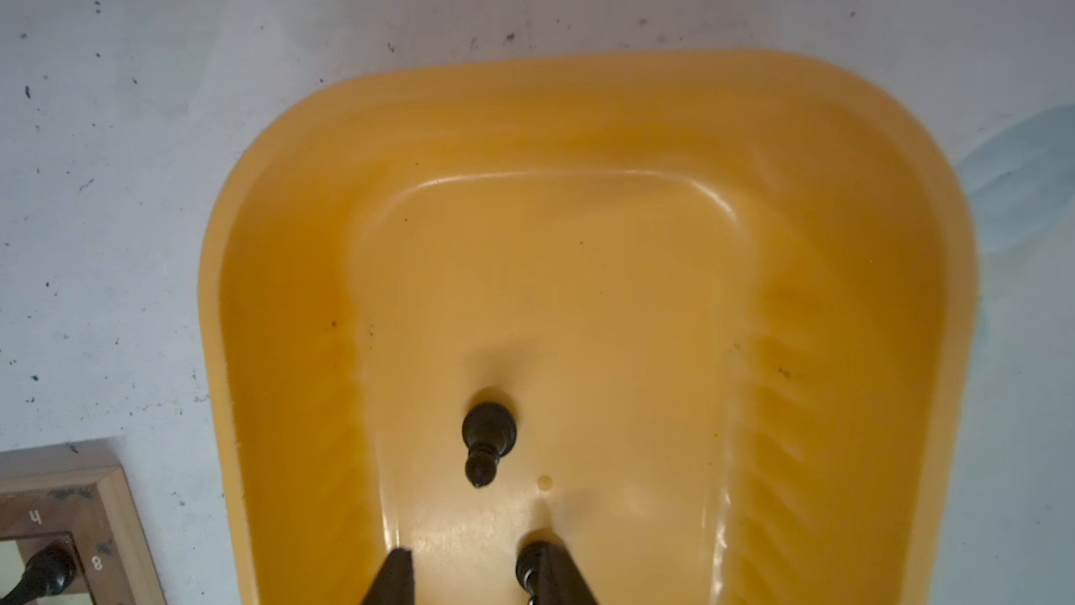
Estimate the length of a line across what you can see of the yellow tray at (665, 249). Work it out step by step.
Real size ≈ 16.4 cm
Edge pixels: (208, 376), (963, 376)
Size in pixels = 963 - 208 = 755 px
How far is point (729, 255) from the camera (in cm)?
15.5
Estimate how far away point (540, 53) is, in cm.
15.1
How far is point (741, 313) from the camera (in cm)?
15.8
